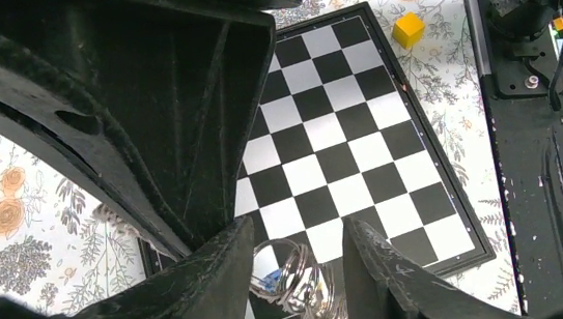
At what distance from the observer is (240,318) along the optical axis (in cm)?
12.5

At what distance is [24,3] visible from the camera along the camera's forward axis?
71mm

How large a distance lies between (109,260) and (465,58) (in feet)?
1.46

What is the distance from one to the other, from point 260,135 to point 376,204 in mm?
139

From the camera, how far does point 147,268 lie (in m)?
0.42

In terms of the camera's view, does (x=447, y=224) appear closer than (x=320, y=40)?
Yes

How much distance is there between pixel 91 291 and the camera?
0.45 m

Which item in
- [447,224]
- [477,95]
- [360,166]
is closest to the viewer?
[447,224]

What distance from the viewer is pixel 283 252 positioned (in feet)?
1.38

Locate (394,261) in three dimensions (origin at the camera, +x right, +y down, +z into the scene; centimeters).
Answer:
(2.6, 2.4, 10.2)

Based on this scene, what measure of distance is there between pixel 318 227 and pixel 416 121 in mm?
151

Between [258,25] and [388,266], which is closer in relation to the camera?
[388,266]

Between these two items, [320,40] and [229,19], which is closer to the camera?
[229,19]

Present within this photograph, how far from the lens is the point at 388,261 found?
0.10 metres

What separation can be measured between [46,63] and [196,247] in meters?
0.07

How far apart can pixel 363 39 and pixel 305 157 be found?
0.16m

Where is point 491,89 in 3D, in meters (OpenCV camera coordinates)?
(0.232, -0.077, 0.484)

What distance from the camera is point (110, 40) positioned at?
9.4cm

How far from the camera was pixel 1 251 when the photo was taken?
0.47 metres

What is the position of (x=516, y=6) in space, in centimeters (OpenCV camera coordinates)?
(24.1, -15.7, 44.8)

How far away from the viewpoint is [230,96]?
132 millimetres

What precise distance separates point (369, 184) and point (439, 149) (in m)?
0.08

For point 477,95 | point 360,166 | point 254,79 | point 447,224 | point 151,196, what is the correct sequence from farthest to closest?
point 477,95 → point 360,166 → point 447,224 → point 254,79 → point 151,196
